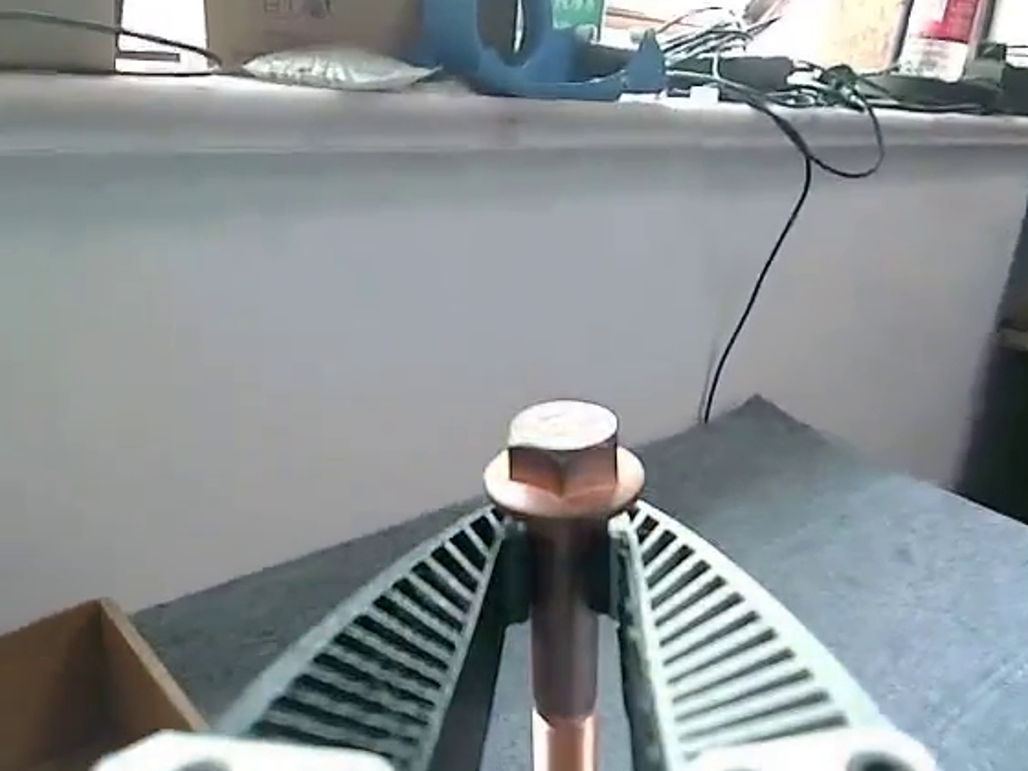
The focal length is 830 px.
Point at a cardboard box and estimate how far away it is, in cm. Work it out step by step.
Location: (274, 0)
Edge pixels: (206, 7), (419, 7)
Size in the image = 419 - 206 = 213 px
Real size ~ 12.1 cm
Distance = focal length * real size / size in the image = 830 * 12.1 / 213 = 47.2 cm
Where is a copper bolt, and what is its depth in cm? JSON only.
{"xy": [562, 478], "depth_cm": 11.3}
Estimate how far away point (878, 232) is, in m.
0.832
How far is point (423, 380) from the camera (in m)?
0.508
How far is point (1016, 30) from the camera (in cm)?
111.5
